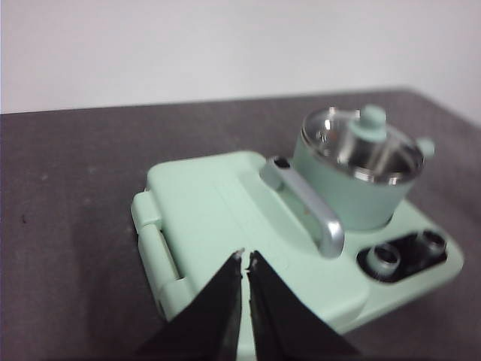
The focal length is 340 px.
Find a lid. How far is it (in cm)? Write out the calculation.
Location: (355, 141)
Opposite edges: (311, 113), (421, 170)
Size in the image = sqrt((421 - 311)**2 + (170 - 113)**2) = 124 px
Actual size ~ 16.0 cm
Depth = focal length * actual size / size in the image = 340 * 16.0 / 124 = 43.9 cm
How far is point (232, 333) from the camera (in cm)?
9.5
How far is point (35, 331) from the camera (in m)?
0.333
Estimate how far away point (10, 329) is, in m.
0.330
